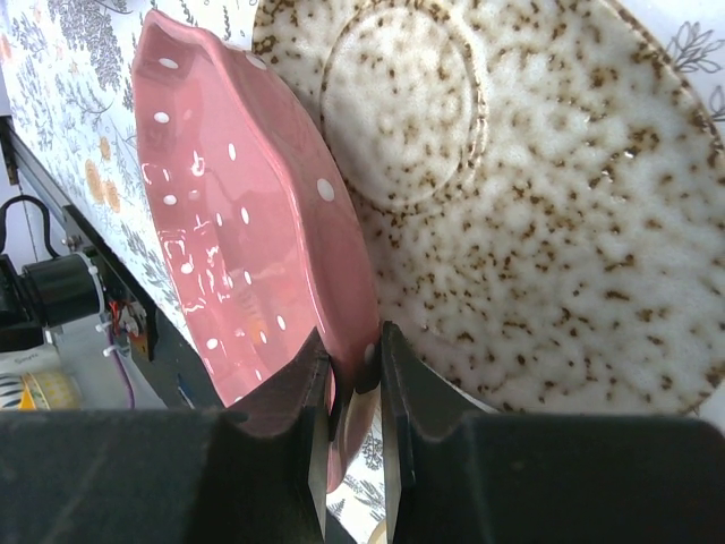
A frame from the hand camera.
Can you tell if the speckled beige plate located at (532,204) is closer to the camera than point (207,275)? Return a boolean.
true

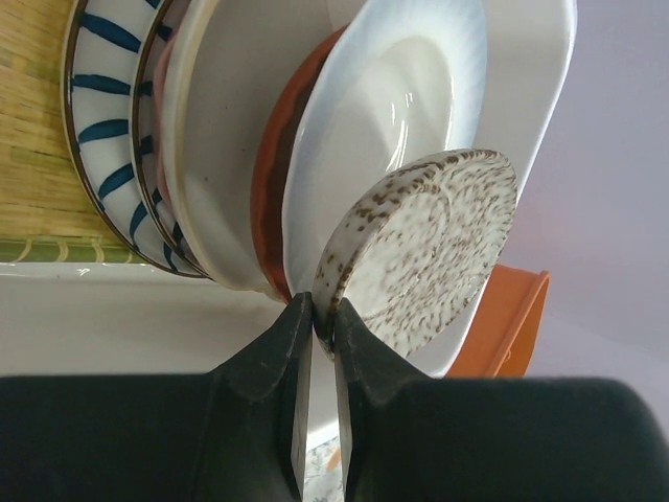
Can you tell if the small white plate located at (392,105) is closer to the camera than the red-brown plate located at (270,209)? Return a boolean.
false

